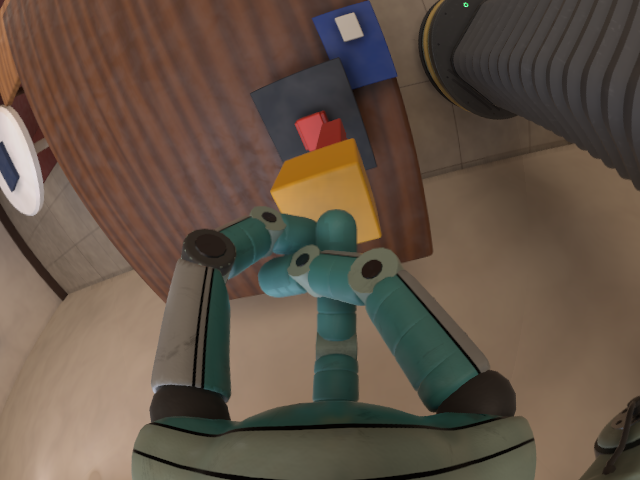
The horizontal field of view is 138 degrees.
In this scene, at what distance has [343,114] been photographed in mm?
354

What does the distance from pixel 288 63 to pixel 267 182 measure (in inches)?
8.98

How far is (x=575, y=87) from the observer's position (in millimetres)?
241

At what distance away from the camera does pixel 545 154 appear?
3.355 ft

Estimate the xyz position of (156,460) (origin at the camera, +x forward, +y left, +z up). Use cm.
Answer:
(2.7, 2.7, -3.6)

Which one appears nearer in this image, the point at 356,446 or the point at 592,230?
the point at 356,446

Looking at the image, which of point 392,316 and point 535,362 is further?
point 535,362

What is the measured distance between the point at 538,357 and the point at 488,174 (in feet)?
3.04

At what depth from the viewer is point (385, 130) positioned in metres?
0.42

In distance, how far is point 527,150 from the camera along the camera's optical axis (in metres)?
1.08

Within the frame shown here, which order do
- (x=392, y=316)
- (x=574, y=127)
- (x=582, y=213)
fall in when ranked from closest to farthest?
(x=392, y=316) → (x=574, y=127) → (x=582, y=213)

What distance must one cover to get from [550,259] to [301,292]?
2.979ft

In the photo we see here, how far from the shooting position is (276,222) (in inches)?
4.25

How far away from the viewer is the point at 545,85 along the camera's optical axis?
12.72 inches

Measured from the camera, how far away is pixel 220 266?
75 millimetres

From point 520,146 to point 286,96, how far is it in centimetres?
137.6

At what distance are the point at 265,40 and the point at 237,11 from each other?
75 millimetres

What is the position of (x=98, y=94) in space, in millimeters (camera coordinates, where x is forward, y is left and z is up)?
(372, 482, 317)

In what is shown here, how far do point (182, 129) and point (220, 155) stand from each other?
9.6 cm

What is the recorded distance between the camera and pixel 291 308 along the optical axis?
3.031 feet

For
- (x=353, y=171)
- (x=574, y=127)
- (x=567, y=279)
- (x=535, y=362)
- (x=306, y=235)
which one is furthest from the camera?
(x=567, y=279)

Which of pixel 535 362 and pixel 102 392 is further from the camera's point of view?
pixel 102 392

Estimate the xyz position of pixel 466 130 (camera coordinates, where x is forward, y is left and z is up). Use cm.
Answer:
(108.3, -71.4, 53.4)
